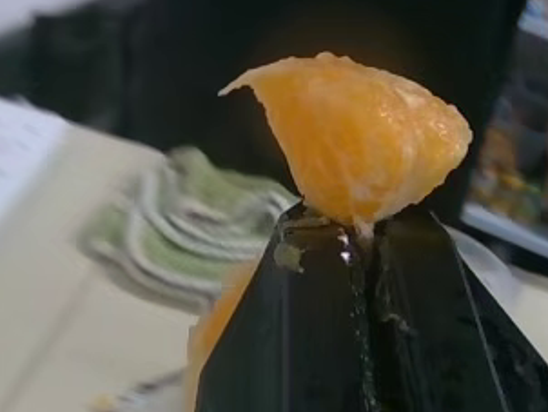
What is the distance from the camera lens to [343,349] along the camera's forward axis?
6.8cm

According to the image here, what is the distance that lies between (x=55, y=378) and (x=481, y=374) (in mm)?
404

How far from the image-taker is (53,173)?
0.589 meters

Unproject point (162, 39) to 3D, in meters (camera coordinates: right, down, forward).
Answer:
(-0.115, -0.172, 0.728)

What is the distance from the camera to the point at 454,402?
63 mm

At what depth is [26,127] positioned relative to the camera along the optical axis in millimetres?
594

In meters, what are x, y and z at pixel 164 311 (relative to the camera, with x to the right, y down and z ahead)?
(-0.076, 0.072, 0.499)

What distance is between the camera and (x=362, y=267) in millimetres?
80

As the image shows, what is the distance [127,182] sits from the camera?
1.988ft

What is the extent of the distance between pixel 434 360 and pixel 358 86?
0.038 m

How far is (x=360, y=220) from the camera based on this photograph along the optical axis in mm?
87

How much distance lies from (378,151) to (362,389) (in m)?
0.032

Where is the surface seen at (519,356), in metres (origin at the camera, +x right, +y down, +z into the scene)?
(0.024, 0.014, 0.069)

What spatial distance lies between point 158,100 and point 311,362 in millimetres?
717

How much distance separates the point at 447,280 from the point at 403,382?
0.047ft

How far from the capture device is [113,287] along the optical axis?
50.4 cm

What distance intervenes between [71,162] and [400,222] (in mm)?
559

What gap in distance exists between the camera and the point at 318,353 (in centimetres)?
6.7
